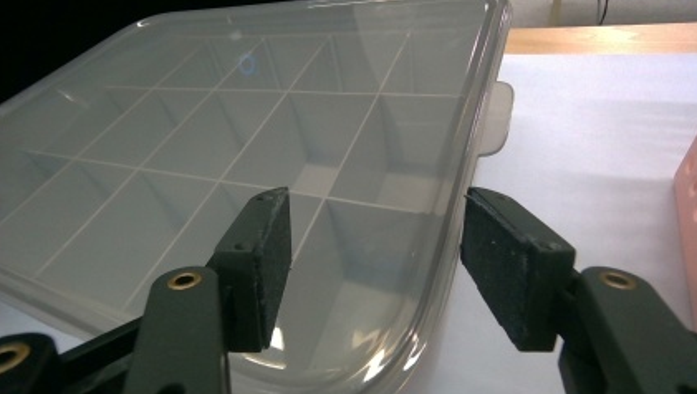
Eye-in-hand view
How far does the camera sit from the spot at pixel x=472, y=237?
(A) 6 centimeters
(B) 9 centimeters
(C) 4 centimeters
B

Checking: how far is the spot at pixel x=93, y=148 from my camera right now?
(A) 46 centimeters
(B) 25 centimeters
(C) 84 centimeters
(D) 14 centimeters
B

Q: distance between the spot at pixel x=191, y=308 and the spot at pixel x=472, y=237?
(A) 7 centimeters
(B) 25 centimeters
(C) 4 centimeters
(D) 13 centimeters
A

